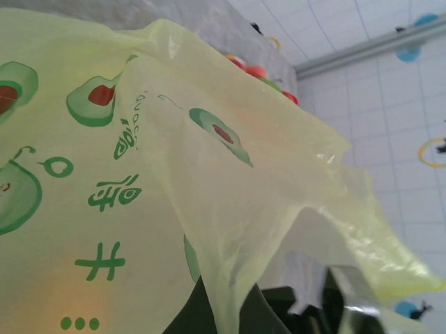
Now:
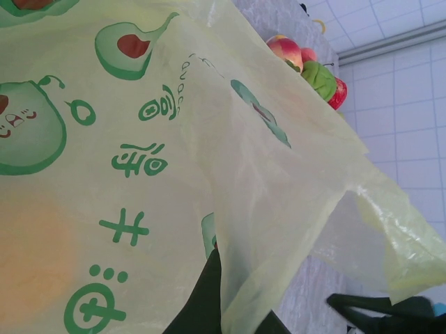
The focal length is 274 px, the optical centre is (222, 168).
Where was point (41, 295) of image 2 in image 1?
out of view
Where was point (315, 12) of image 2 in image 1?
[267, 31]
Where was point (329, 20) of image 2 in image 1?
[282, 37]
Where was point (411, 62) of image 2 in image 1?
[361, 73]
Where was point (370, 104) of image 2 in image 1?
[328, 114]
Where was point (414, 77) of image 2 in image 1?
[366, 88]
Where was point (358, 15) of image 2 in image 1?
[308, 32]
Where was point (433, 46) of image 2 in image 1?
[379, 59]
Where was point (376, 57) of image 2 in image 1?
[331, 70]
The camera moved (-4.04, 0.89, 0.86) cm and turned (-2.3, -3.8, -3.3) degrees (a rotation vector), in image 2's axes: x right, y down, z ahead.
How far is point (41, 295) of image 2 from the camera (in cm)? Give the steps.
In image 1: out of view, so can't triangulate
Estimated depth ≈ 16.8 cm
